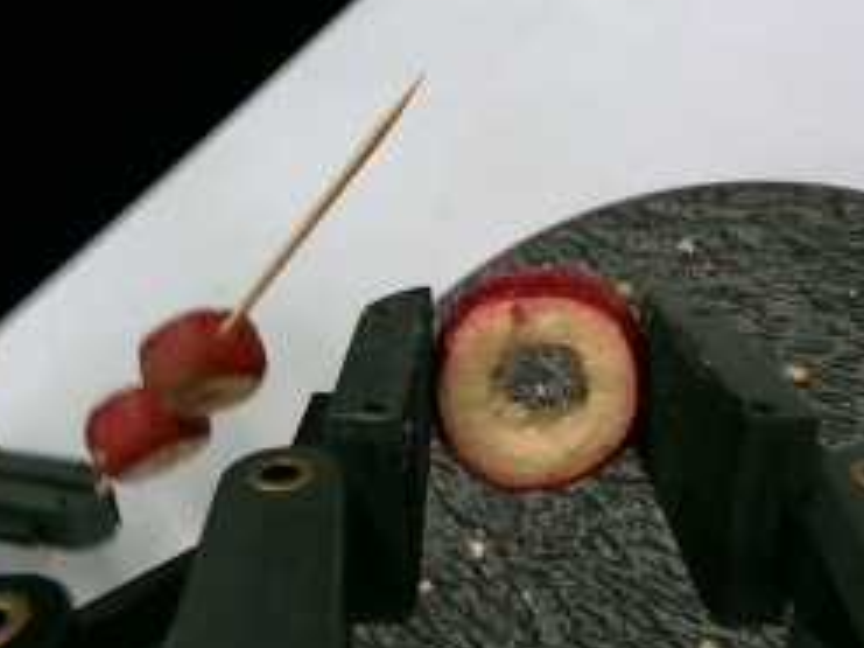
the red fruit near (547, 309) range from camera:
0.084 metres
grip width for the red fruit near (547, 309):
0.023 metres
